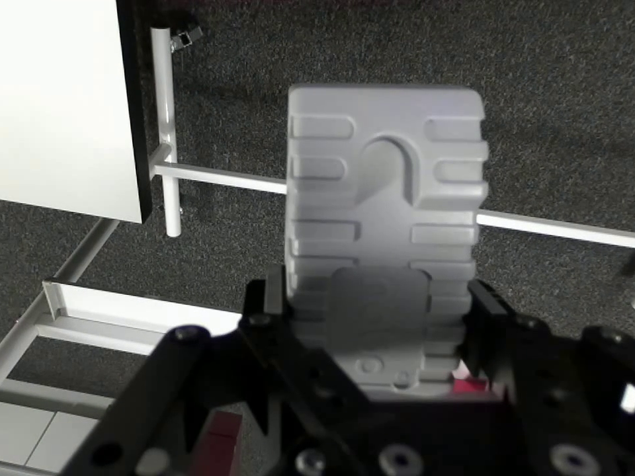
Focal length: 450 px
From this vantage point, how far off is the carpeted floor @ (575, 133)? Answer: 110.4 cm.
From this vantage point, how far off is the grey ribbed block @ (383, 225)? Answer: 13.7 cm.
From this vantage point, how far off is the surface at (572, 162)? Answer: 115.1 cm.
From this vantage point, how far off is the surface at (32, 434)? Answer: 179.3 cm.
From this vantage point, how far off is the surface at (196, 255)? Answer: 142.2 cm.
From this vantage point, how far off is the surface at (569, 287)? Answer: 138.5 cm.
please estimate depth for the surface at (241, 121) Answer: 113.9 cm.
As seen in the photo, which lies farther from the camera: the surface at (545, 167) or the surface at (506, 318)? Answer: The surface at (545, 167).
